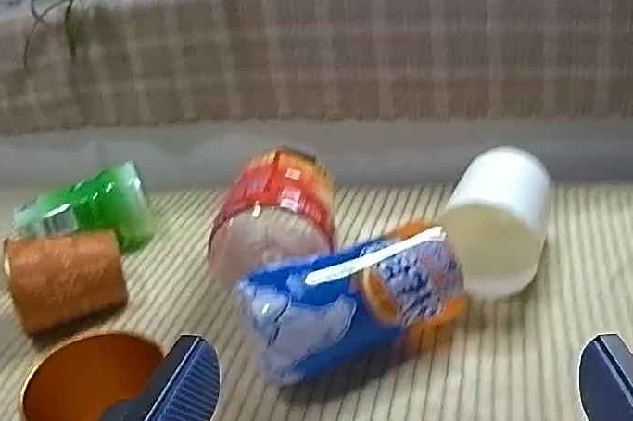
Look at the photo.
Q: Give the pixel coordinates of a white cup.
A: (500, 222)
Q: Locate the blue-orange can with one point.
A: (348, 303)
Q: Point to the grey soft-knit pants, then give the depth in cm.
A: not visible
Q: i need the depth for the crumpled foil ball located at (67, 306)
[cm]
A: no crumpled foil ball visible
